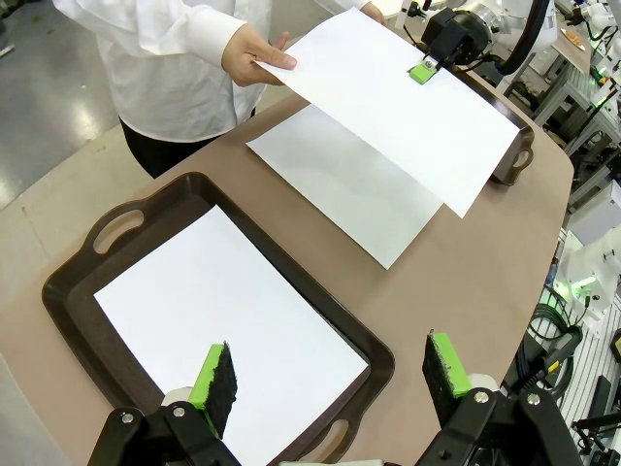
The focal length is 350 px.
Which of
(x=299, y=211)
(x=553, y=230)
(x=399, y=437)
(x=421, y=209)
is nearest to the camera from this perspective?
(x=399, y=437)

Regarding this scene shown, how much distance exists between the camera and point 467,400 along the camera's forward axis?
0.284 ft

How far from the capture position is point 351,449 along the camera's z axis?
37.6 centimetres

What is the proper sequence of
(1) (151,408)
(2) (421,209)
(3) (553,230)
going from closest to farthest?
(1) (151,408)
(2) (421,209)
(3) (553,230)

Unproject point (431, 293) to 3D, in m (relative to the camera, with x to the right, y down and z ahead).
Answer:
(0.183, 0.086, 0.499)

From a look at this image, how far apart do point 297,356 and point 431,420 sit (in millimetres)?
206

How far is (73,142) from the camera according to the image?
4.748ft

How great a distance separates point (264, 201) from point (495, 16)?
0.484m

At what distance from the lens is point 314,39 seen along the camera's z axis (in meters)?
0.420

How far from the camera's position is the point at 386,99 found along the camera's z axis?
0.404 meters

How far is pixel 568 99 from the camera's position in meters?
2.348

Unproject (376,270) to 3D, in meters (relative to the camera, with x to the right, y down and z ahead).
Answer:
(0.098, 0.050, 0.497)

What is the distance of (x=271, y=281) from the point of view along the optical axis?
0.451 meters

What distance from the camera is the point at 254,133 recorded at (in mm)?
565

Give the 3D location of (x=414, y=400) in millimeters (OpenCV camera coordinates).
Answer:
(142, 220, 420)

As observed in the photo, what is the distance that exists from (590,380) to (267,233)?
0.903 metres

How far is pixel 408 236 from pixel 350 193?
0.113 metres

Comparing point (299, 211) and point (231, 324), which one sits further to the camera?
point (299, 211)

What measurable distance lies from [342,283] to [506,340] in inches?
11.63

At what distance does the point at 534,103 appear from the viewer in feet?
8.613

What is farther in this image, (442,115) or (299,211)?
(299,211)

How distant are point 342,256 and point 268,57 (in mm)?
285

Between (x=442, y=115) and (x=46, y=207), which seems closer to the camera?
(x=442, y=115)
